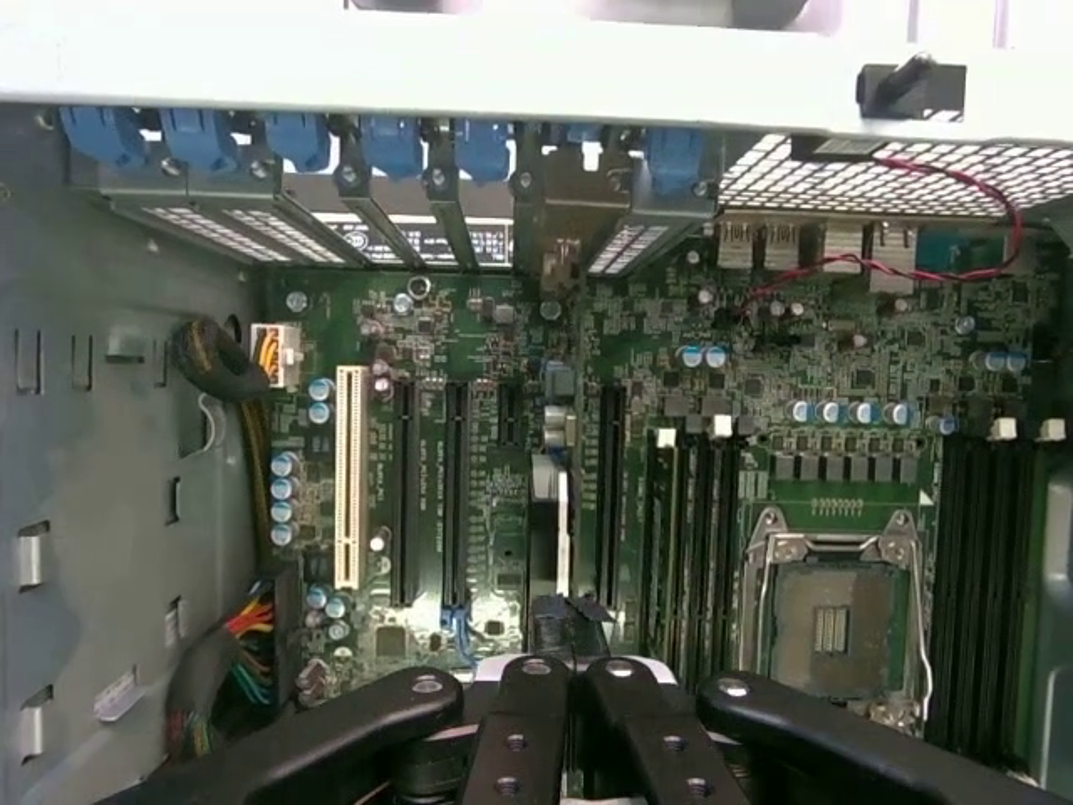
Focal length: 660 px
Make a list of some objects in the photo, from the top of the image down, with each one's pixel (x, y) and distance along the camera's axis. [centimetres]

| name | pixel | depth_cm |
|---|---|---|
| blue plastic clip | [575, 133] | 14.4 |
| blue plastic clip | [113, 136] | 13.8 |
| blue plastic clip | [304, 140] | 13.9 |
| blue plastic clip | [203, 141] | 13.8 |
| blue plastic clip | [391, 145] | 13.8 |
| blue plastic clip | [480, 148] | 14.0 |
| blue plastic clip | [673, 156] | 14.2 |
| black cable bundle | [203, 351] | 19.7 |
| beige PCI slot | [352, 383] | 24.8 |
| black memory slot | [456, 394] | 25.5 |
| black memory slot | [508, 394] | 25.9 |
| black memory slot | [612, 398] | 26.1 |
| black memory slot | [406, 458] | 26.0 |
| green motherboard | [740, 477] | 26.9 |
| black memory slot | [986, 488] | 27.2 |
| black memory slot | [651, 507] | 26.8 |
| black memory slot | [726, 554] | 26.9 |
| black memory slot | [676, 564] | 26.9 |
| black memory slot | [699, 616] | 27.1 |

